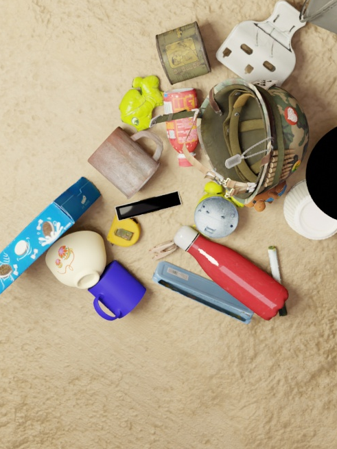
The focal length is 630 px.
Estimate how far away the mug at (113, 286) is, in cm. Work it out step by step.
Edges: (96, 312), (133, 275)
True span ≈ 10.1 cm
Apparent span = √((133 - 96)² + (312 - 275)²) = 52 px
Distance = focal length · true span / apparent span = 630 · 10.1 / 52 = 122.4 cm
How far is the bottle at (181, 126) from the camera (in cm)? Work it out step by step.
Edges: (181, 88), (180, 166)
True span ≈ 14.1 cm
Apparent span = √((181 - 180)² + (166 - 88)²) = 78 px
Distance = focal length · true span / apparent span = 630 · 14.1 / 78 = 113.9 cm
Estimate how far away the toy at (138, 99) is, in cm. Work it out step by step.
Edges: (156, 75), (128, 124)
True span ≈ 10.2 cm
Apparent span = √((156 - 128)² + (124 - 75)²) = 56 px
Distance = focal length · true span / apparent span = 630 · 10.2 / 56 = 114.8 cm
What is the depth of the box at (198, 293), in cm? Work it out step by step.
Edges: (155, 269), (253, 312)
True span ≈ 20.8 cm
Apparent span = √((253 - 155)² + (312 - 269)²) = 107 px
Distance = focal length · true span / apparent span = 630 · 20.8 / 107 = 122.5 cm
